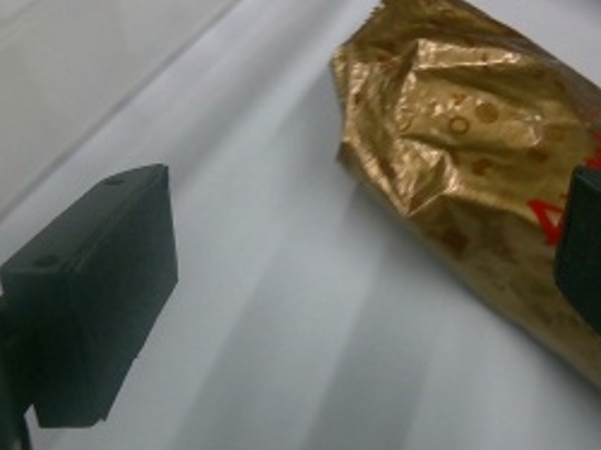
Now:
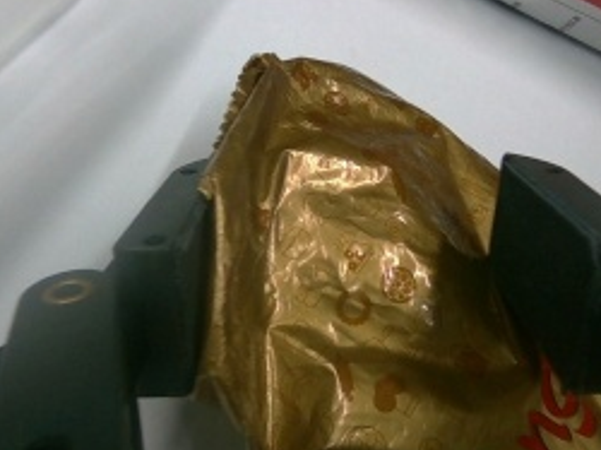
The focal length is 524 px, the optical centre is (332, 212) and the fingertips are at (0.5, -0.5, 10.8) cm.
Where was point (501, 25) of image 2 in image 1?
out of view
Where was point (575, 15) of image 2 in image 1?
out of view
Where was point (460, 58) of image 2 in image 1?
[539, 11]
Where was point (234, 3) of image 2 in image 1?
out of view
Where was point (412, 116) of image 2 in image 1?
[501, 27]
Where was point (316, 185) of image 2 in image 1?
[434, 58]
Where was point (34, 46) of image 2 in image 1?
out of view
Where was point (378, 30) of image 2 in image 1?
out of view
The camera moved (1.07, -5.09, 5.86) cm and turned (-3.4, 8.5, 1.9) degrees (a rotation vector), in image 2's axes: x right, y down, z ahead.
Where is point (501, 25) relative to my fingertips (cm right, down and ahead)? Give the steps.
Match in image 1: out of view, so can't triangulate
Estimated depth ≈ 18.0 cm
Right of the camera = (x − centre x) × depth ÷ focal length = (501 − 332) × 18.0 ÷ 524 = 5.8 cm
Down from the camera = (y − centre y) × depth ÷ focal length = (25 − 212) × 18.0 ÷ 524 = -6.4 cm
From the fingertips = (right, down, depth) − fingertips = (5.8, -6.4, 18.0) − (0.5, -0.5, 10.8) = (5.3, -5.9, 7.2) cm
Would the fingertips close on that exact spot? no
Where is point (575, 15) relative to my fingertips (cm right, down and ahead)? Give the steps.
Match in image 1: out of view, so can't triangulate
Estimated depth ≈ 16.8 cm
Right of the camera = (x − centre x) × depth ÷ focal length = (575 − 332) × 16.8 ÷ 524 = 7.8 cm
Down from the camera = (y − centre y) × depth ÷ focal length = (15 − 212) × 16.8 ÷ 524 = -6.3 cm
From the fingertips = (right, down, depth) − fingertips = (7.8, -6.3, 16.8) − (0.5, -0.5, 10.8) = (7.3, -5.8, 6.0) cm
Would the fingertips close on that exact spot? no
